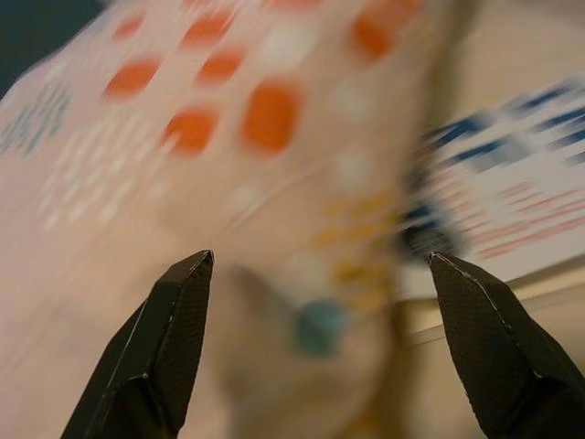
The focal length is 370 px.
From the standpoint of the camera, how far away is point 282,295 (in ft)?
0.427

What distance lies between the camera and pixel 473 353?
8.6 centimetres

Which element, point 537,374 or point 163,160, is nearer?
point 537,374

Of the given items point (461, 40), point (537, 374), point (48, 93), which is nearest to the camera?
point (537, 374)

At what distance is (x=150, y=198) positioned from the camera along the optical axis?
13.8 centimetres

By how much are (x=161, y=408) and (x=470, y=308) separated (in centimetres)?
7.1

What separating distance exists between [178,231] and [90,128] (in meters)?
0.090

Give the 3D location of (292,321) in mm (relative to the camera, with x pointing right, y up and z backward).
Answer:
(0, -38, -131)

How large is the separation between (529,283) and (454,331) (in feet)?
0.414

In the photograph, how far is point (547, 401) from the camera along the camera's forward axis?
6.7 centimetres

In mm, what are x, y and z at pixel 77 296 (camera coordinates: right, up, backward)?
(-76, -29, -130)

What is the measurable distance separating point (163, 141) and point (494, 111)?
0.801 feet

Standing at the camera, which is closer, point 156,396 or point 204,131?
point 156,396

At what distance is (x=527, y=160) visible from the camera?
0.235m

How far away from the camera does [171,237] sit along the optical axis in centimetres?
13.0

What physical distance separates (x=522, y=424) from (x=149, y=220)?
0.397 feet

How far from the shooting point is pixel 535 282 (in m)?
0.192

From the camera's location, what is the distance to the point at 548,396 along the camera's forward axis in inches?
2.61

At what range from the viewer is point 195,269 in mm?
94

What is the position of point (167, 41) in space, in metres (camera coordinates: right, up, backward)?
(-0.064, 0.089, -0.192)

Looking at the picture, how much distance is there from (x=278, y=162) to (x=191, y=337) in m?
0.075

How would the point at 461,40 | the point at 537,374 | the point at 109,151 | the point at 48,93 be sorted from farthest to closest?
the point at 461,40 → the point at 48,93 → the point at 109,151 → the point at 537,374

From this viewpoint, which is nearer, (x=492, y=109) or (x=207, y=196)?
(x=207, y=196)
